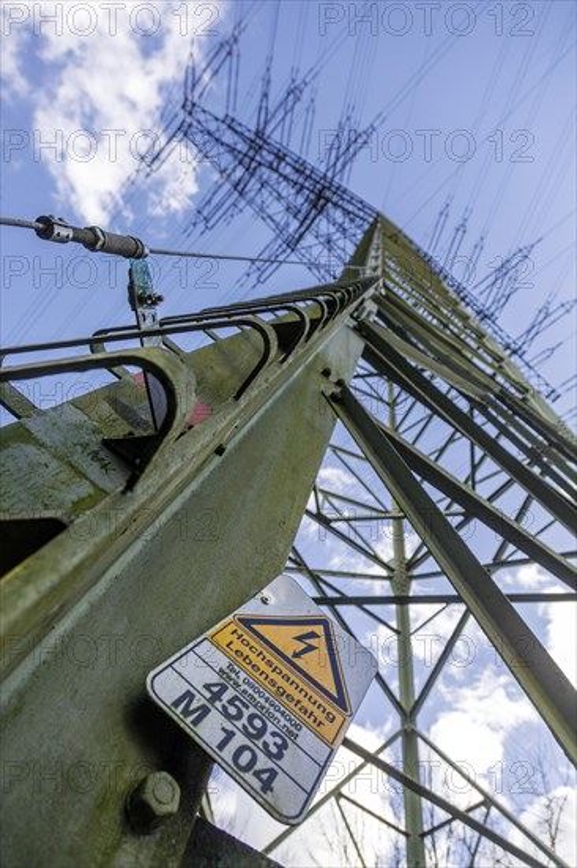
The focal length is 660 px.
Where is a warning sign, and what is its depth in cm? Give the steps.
Pixel: (268, 693)
Opposite edges: (268, 810), (275, 579)
Apparent size = sqrt((275 - 268)^2 + (810 - 579)^2) = 231 px
True size: about 24.2 cm
Distance = focal length * true size / apparent size = 660 * 24.2 / 231 = 69.1 cm
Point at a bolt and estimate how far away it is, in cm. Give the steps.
Pixel: (153, 802)
Opposite edges: (134, 829), (171, 775)
Apparent size = sqrt((171 - 134)^2 + (829 - 775)^2) = 65 px
True size: about 5.6 cm
Distance = focal length * true size / apparent size = 660 * 5.6 / 65 = 56.9 cm
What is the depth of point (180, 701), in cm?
63.4
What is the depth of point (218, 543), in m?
0.820
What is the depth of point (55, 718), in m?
0.585
